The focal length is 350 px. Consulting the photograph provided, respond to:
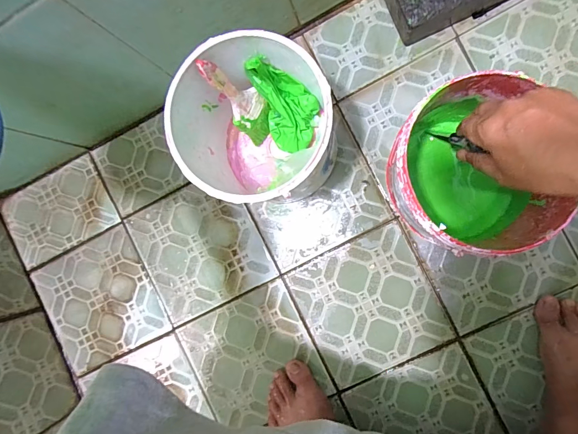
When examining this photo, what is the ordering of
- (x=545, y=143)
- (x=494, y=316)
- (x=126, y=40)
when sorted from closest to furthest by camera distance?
(x=545, y=143), (x=126, y=40), (x=494, y=316)

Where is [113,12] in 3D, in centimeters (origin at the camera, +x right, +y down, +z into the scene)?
(-18.7, -22.1, 40.3)

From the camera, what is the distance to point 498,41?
0.51 metres

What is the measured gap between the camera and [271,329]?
0.58 metres

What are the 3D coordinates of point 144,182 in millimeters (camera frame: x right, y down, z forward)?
(-241, -57, 624)

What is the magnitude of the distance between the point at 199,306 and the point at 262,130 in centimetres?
30.5

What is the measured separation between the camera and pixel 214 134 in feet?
1.74

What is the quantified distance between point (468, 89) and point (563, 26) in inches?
10.56

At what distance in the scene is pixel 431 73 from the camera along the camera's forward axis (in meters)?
0.52

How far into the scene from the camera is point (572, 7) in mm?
485

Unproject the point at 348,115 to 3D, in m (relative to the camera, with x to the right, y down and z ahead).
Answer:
(0.094, -0.159, 0.550)

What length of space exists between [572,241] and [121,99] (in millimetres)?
695

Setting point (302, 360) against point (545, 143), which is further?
point (302, 360)

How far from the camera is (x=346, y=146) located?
21.64 inches

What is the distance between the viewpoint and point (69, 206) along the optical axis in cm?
65.5

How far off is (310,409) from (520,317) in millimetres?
342

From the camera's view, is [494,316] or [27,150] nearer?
[494,316]

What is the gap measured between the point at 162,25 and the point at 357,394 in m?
0.58

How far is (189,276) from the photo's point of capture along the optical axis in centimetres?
60.6

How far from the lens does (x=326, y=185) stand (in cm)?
55.5

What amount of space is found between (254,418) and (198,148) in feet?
1.43

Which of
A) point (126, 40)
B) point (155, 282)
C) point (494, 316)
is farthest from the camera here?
point (155, 282)

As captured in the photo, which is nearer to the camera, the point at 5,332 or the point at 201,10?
the point at 201,10
